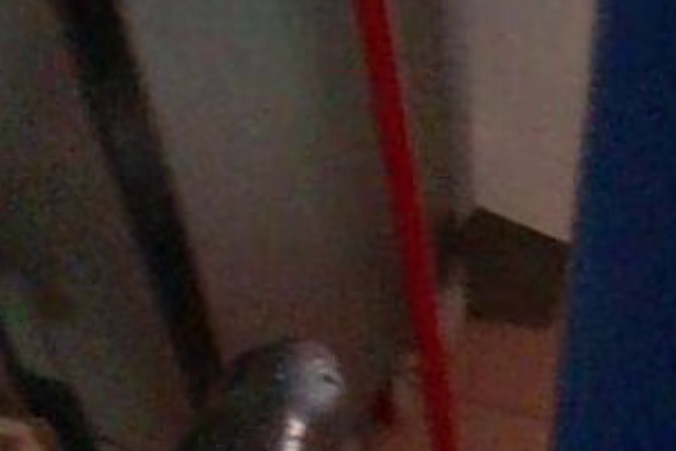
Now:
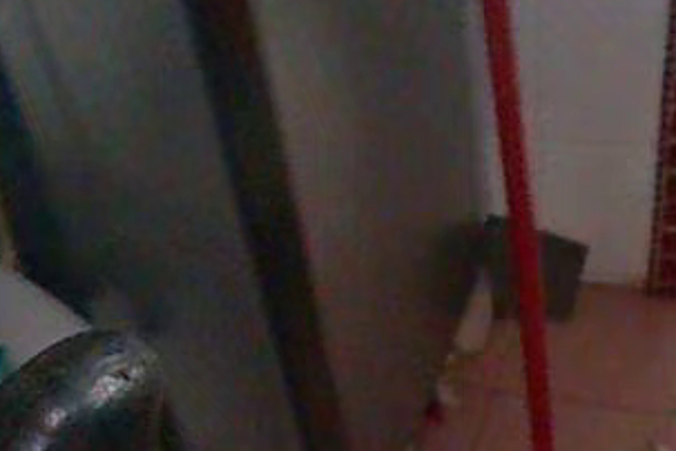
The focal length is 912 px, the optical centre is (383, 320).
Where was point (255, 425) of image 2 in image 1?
[158, 423]
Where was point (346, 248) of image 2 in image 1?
[256, 243]
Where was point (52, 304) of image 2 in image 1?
out of view
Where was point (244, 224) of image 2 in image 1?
[126, 212]
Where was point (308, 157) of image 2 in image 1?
[202, 142]
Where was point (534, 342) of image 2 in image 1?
[436, 365]
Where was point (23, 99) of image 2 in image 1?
out of view
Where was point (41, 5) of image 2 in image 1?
out of view
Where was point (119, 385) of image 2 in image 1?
on the gripper
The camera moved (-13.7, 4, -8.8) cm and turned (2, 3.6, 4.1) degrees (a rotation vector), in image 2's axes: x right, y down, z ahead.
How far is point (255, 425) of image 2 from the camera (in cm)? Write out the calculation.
Match in image 1: (158, 423)
Lens distortion: small
Corrected for the turn = (158, 423) rotated by (-2, -3.6, -4.1) degrees = (104, 476)
Disparity in x = 104 - 255 = -151 px
Pixels from centre = 104 - 383 = -279 px
Depth = (focal length × move right - pixels from centre × move ahead) / disparity = (912 × (-13.7) - (-279) × (-8.8)) / (-151) = (-12494.4 - 2455.2) / (-151) = -14949.6 / (-151) = 99.0 cm
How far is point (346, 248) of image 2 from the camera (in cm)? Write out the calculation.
Match in image 1: (256, 243)
Lens distortion: small
Corrected for the turn = (256, 243) rotated by (-2, -3.6, -4.1) degrees = (193, 286)
Disparity in x = 193 - 346 = -153 px
Pixels from centre = 193 - 383 = -190 px
Depth = (focal length × move right - pixels from centre × move ahead) / disparity = (912 × (-13.7) - (-190) × (-8.8)) / (-153) = (-12494.4 - 1672) / (-153) = -14166.4 / (-153) = 92.6 cm
